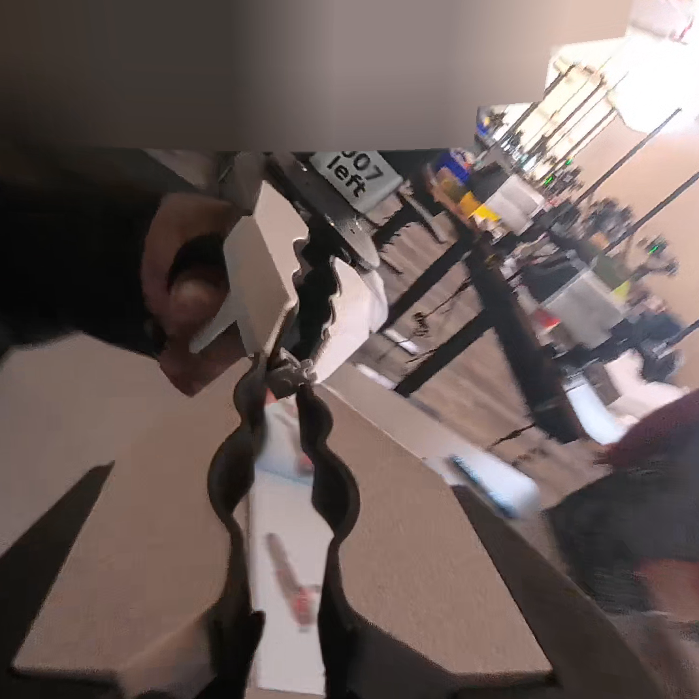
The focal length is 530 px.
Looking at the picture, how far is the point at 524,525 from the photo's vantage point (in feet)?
2.52

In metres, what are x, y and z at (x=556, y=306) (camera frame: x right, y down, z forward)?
(0.501, -0.092, 1.405)

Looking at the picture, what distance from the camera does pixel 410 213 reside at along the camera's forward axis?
2781 millimetres

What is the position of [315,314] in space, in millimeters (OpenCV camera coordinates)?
(-14, -11, 192)

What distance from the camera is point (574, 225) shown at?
6.409 ft

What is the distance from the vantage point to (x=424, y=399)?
2881mm

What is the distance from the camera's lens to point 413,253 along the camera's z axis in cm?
435.3

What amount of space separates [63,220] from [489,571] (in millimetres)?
259

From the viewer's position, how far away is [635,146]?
4976 mm

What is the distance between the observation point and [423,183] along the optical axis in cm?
279.4

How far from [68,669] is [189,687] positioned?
0.053 ft

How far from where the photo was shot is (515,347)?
1.73 metres

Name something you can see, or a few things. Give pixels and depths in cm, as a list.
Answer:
- red marker [286, 565]: 42.4 cm

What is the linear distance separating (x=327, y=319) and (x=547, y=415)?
1.39 meters
